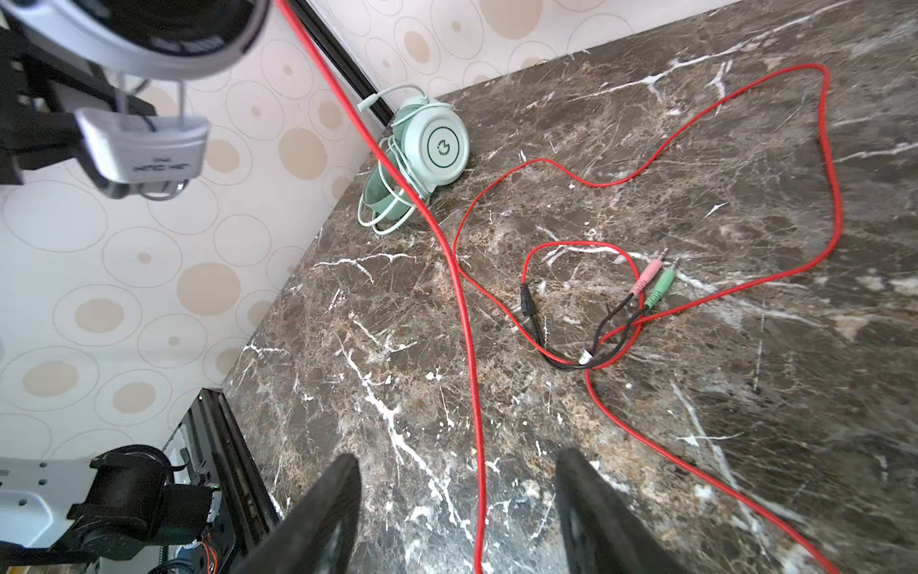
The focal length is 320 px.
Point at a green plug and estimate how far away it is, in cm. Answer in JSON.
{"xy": [667, 276], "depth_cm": 25.1}
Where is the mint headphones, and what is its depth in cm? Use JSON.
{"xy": [425, 146], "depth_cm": 44.8}
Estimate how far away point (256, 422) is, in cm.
50.2
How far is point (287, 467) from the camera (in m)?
0.411
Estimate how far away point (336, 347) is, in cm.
47.3
